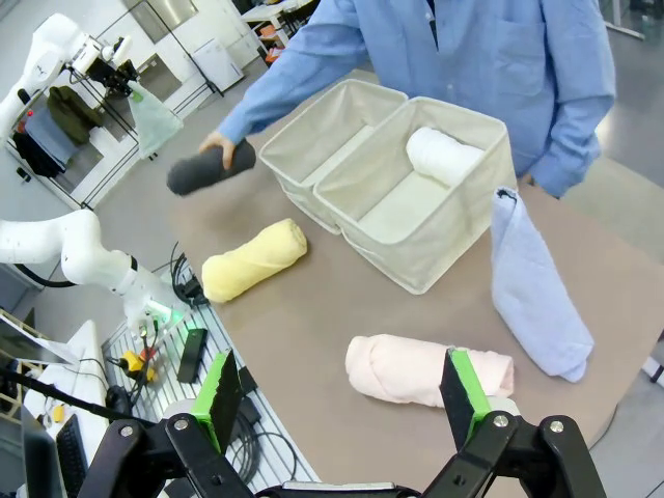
I'd like the real length of the yellow roll at (229, 274), please.

8.9 inches

Before I do anything, I need to know how wide the yellow roll at (229, 274) is.

3.0 inches

